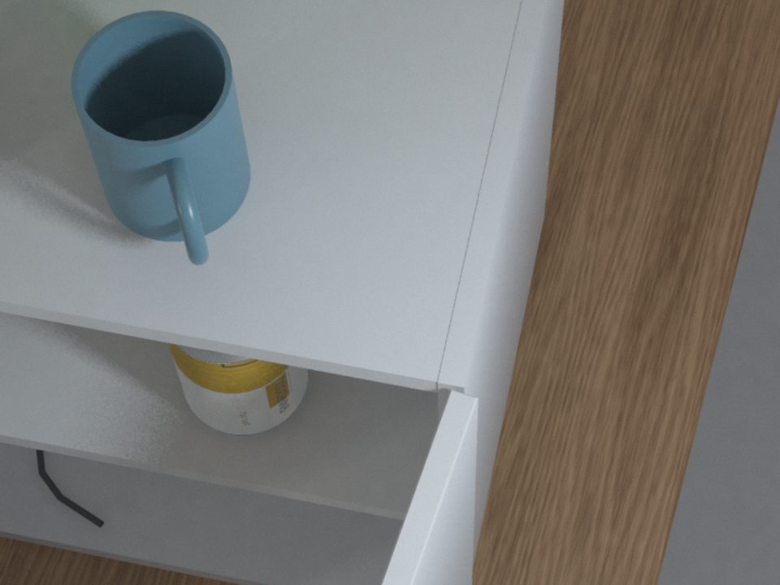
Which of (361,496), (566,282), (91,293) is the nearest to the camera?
(91,293)

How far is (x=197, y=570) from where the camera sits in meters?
1.273

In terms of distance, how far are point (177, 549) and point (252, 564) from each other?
52 mm

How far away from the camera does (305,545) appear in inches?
50.31

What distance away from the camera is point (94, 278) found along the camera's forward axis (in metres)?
0.934

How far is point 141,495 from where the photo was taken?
129.7 cm

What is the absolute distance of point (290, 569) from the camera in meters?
1.270

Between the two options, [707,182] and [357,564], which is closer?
[357,564]

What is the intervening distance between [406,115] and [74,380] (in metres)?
0.286

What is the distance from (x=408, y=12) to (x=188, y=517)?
0.442 meters

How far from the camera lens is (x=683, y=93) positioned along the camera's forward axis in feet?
4.734

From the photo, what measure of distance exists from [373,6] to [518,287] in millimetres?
282

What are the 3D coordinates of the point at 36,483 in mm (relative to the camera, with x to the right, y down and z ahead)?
(-243, 131, 1303)

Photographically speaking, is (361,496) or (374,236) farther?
(361,496)

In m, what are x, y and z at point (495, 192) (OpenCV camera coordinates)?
(0.053, -0.050, 0.949)

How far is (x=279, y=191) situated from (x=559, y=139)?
51.3 centimetres

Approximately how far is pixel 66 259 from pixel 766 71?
0.696m

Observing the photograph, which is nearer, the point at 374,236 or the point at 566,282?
the point at 374,236

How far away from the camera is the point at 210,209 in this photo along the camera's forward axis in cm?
92.5

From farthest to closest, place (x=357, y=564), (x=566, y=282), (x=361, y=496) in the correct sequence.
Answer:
1. (x=566, y=282)
2. (x=357, y=564)
3. (x=361, y=496)

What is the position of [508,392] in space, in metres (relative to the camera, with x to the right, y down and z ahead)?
(0.083, 0.071, 1.334)

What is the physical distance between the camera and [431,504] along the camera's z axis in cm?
87.7

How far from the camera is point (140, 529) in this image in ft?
4.220
